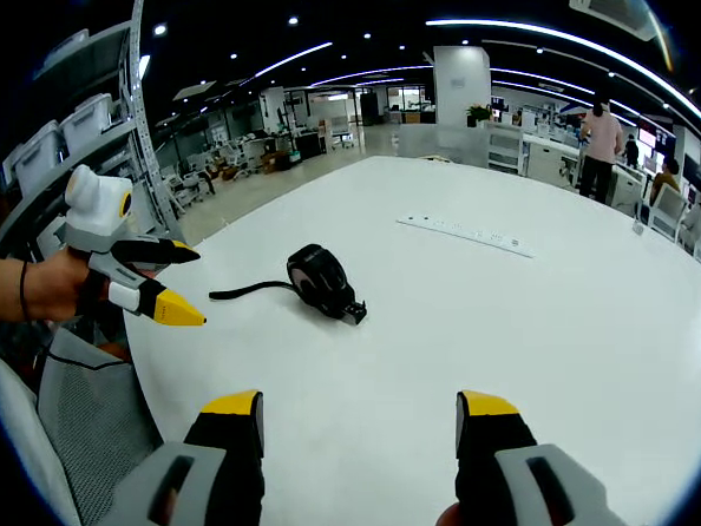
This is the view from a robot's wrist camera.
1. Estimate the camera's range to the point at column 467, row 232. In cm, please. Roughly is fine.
47
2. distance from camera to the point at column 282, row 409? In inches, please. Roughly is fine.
9
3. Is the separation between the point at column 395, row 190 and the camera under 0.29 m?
no
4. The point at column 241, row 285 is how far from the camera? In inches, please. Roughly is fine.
17
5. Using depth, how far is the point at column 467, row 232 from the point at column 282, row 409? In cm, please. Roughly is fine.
46
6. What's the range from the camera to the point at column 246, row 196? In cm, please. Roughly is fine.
355
